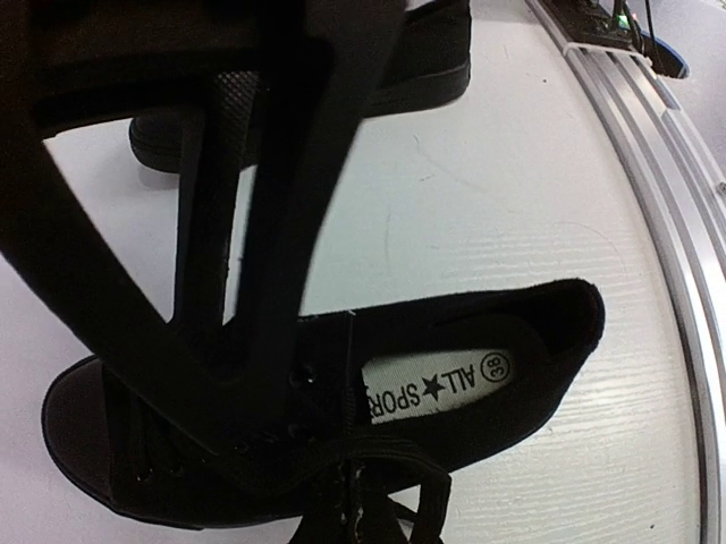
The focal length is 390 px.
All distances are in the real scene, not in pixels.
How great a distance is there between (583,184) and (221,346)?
236mm

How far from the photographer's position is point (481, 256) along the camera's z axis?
0.653 feet

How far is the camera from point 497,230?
0.205 m

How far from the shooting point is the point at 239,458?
0.396 ft

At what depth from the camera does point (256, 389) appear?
0.071 m

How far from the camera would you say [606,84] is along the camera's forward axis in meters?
0.250

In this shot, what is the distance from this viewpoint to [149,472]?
4.90 inches

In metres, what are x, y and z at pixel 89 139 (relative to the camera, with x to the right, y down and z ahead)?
(-0.252, -0.119, 0.296)

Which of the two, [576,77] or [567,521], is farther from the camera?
[576,77]

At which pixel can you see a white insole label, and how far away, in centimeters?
[437,387], 14.9 centimeters

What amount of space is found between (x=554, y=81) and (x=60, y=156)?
456 mm

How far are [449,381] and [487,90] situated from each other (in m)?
0.223

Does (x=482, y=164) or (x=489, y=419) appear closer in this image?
(x=489, y=419)

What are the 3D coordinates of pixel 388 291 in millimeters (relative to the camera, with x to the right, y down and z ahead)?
(18, 14, 195)

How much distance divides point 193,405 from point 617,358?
195 millimetres

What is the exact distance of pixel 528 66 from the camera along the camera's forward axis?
0.908ft

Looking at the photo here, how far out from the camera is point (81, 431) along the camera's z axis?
0.132 m

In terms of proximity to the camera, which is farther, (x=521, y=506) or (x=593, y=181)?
(x=593, y=181)
